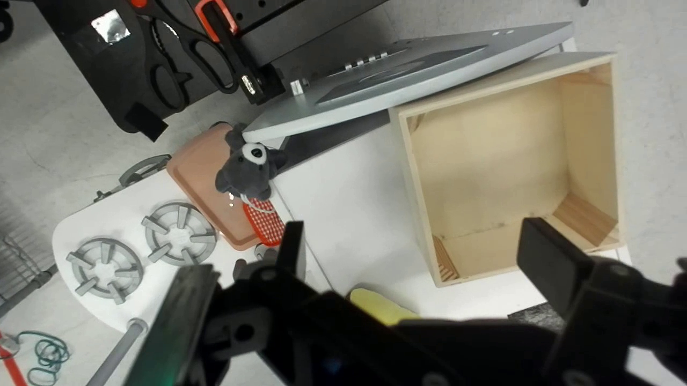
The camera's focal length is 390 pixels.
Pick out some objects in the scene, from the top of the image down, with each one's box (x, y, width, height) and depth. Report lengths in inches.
1. black scissors: [129, 0, 110, 112], 16.1 in
2. gray panel: [241, 0, 145, 65], 15.7 in
3. gray panel: [244, 23, 329, 119], 11.8 in
4. wooden box: [390, 53, 232, 233], 11.9 in
5. gray panel: [280, 111, 110, 63], 13.6 in
6. gray plush toy: [215, 124, 72, 77], 11.5 in
7. gray toy stove burner: [141, 203, 75, 63], 29.8 in
8. gray toy stove burner: [67, 237, 76, 68], 30.8 in
9. green wire: [0, 331, 70, 55], 56.3 in

